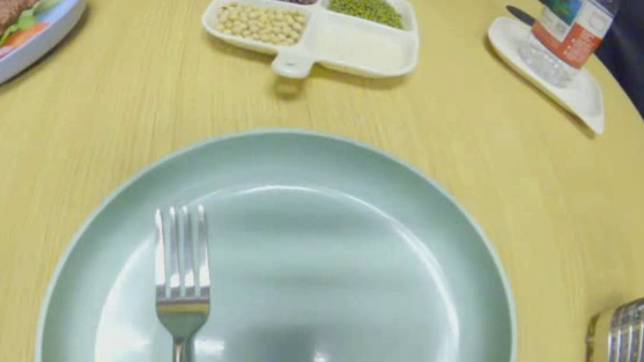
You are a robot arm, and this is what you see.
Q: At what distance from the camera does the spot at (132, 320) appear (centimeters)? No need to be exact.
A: 13 centimeters.
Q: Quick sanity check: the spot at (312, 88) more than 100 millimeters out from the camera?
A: Yes.
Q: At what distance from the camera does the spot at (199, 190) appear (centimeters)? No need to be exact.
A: 17 centimeters.
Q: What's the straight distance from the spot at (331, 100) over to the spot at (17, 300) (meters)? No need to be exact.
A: 0.22 meters.
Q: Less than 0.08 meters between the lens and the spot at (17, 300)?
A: No.
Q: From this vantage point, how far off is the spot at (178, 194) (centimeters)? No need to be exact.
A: 16 centimeters.
